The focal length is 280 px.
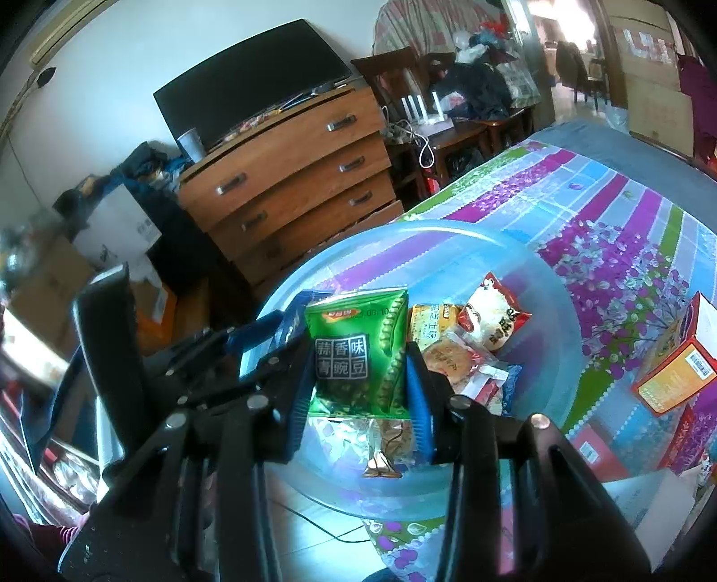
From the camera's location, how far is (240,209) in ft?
3.008

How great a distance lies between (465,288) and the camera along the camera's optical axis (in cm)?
41.1

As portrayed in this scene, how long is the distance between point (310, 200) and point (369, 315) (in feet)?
3.285

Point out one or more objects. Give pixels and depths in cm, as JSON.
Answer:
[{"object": "green pea packet", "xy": [359, 354], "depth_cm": 11.4}]

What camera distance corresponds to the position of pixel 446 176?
125.8 centimetres

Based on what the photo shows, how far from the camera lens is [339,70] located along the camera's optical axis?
1.007 metres

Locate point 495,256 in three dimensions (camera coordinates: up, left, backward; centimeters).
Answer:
(3.5, -17.4, -30.7)

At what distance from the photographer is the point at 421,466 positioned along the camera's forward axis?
0.220 meters

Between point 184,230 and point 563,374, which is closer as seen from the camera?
point 563,374

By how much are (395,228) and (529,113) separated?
6.328 feet

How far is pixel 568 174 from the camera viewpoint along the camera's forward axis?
509mm

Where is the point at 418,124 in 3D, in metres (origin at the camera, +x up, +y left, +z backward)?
(0.834, -0.336, -1.227)

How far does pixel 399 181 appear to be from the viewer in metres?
1.382

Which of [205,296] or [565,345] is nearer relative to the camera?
[565,345]

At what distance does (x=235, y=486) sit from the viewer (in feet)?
0.150

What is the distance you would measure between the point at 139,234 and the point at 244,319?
0.551 meters

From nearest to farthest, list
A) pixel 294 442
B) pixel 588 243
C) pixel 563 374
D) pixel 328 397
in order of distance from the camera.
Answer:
pixel 294 442, pixel 328 397, pixel 563 374, pixel 588 243

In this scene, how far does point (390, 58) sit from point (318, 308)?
1.722m
